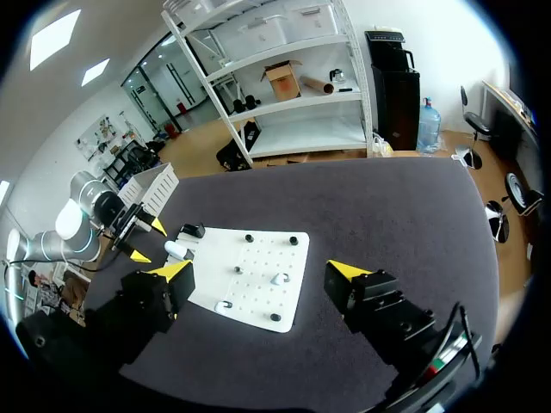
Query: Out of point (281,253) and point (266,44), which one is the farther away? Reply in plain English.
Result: Of point (281,253) and point (266,44), the more distant from the viewpoint is point (266,44).
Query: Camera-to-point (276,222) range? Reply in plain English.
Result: Point (276,222) lies at roughly 32.9cm from the camera.
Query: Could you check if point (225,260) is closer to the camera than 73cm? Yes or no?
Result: Yes
